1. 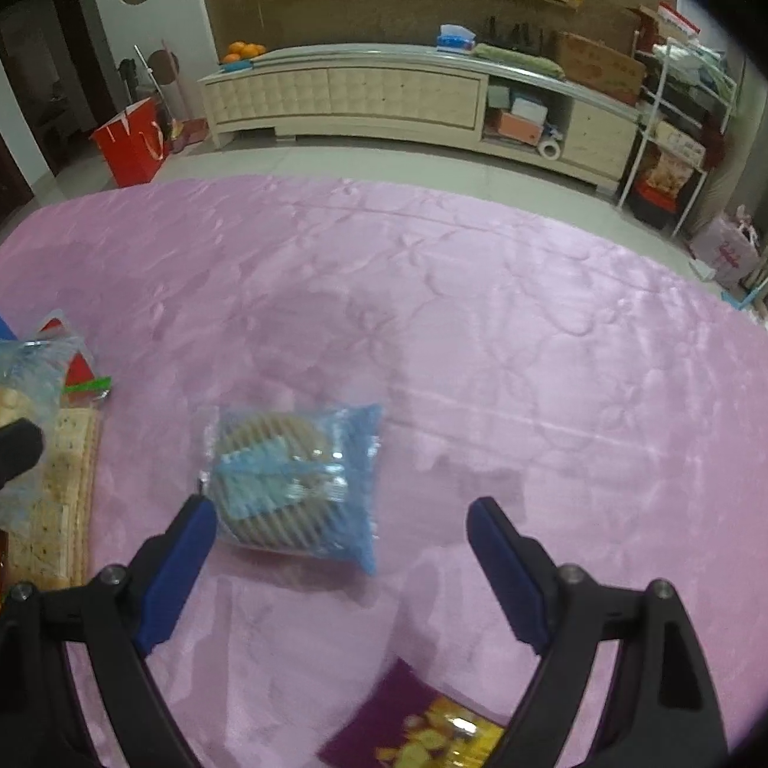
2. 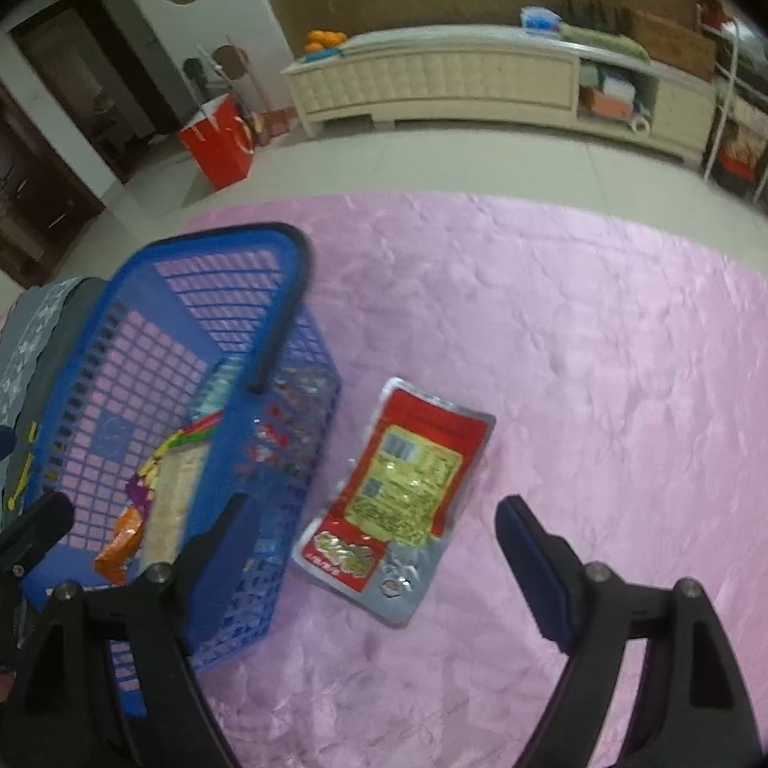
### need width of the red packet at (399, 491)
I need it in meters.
0.077 m

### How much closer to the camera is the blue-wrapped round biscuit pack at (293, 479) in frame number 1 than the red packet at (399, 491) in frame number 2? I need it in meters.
0.086 m

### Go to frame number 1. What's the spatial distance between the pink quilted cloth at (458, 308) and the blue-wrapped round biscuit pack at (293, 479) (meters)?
0.141 m

